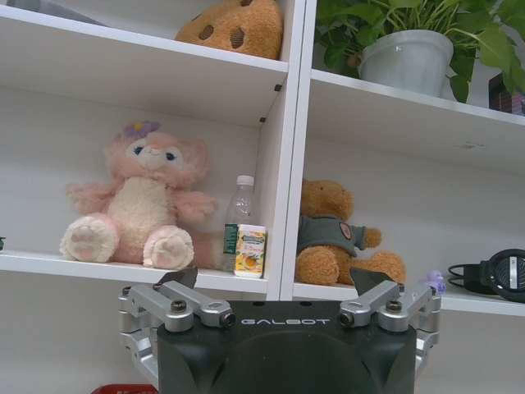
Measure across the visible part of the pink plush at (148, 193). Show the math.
Actual size ≈ 24.3 cm
Endpoints: (69, 186), (215, 200)
Size in pixels = √((215 - 69)² + (200 - 186)²) = 147 px
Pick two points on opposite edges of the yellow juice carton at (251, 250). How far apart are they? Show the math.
Actual size ≈ 4.2 cm
Endpoints: (236, 249), (264, 252)
Size in pixels = √((264 - 236)² + (252 - 249)²) = 28 px
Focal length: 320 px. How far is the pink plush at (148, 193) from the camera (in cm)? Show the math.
Distance from the camera = focal length · actual size / size in pixels = 320 · 24.3 / 147 = 52.9 cm
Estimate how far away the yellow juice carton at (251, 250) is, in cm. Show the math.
Distance from the camera = focal length · actual size / size in pixels = 320 · 4.2 / 28 = 48.0 cm
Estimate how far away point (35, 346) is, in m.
0.59
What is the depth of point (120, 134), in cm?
61.5
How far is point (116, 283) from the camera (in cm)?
63.4
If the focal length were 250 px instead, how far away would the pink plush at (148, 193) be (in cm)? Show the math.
Distance from the camera = focal length · actual size / size in pixels = 250 · 24.3 / 147 = 41.3 cm
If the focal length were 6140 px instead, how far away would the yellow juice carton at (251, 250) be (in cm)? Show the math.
Distance from the camera = focal length · actual size / size in pixels = 6140 · 4.2 / 28 = 921.0 cm
